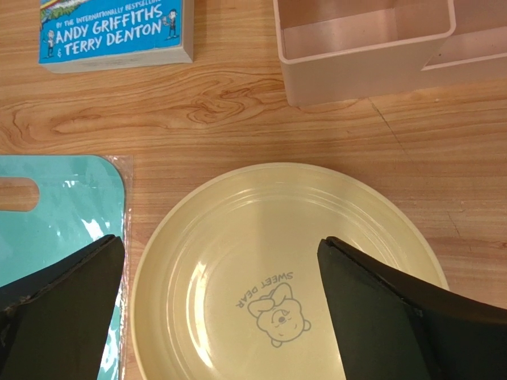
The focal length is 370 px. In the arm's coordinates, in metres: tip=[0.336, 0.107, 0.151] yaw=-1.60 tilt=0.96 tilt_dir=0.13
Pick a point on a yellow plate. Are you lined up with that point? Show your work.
Yellow plate: at (244, 213)
Going straight down, the gripper lands at: (257, 236)
Offset right in the picture ≈ -0.008 m
Offset up in the picture ≈ 0.018 m
Picture right, in the arm's axes = (cos(yaw), sin(yaw)) = (cos(-1.60), sin(-1.60)) = (-0.029, -1.000)
Picture up, in the arm's axes = (-sin(yaw), cos(yaw)) = (1.000, -0.029)
Move = offset right * picture right + offset up * picture up = -0.008 * (-0.029, -1.000) + 0.018 * (1.000, -0.029) = (0.018, 0.007) m
Goal = tip + move = (0.336, 0.107) + (0.018, 0.007) = (0.354, 0.114) m
Distance to move = sqrt(0.018^2 + 0.007^2) = 0.019 m
Lined up (within 0.02 m)? 0.019 < 0.02, so yes
